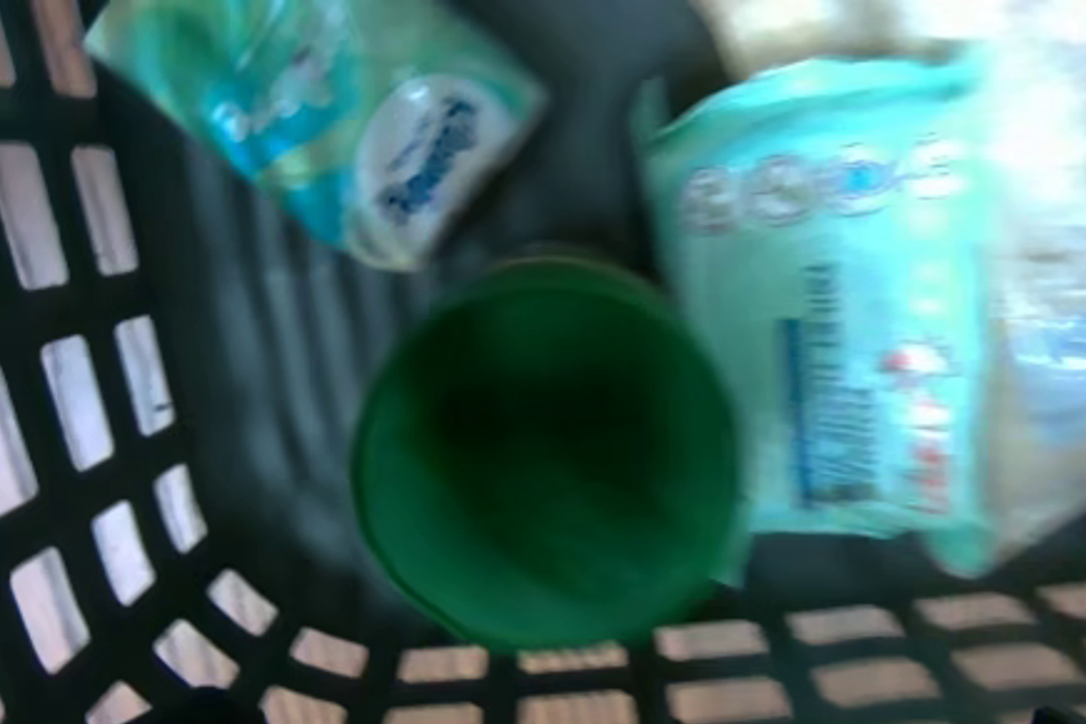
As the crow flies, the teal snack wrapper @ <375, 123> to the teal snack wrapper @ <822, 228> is 3.8 inches.
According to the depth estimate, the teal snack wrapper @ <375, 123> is 6.5 inches from the camera.
